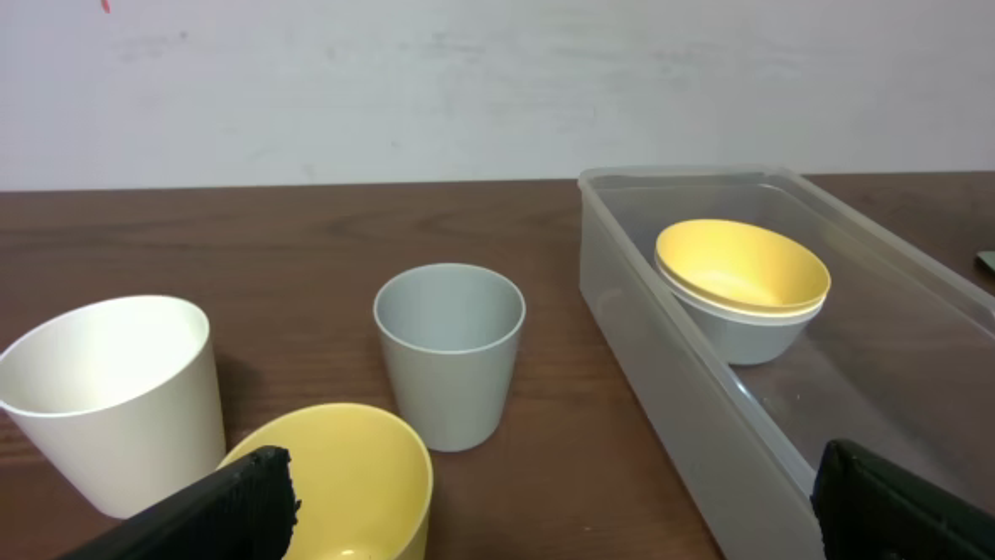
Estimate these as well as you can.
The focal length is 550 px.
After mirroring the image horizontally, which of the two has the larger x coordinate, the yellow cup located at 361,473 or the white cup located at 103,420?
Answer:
The white cup.
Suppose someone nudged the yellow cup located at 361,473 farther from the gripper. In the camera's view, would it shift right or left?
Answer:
Left.
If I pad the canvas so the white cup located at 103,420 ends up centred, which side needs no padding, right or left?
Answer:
Right.
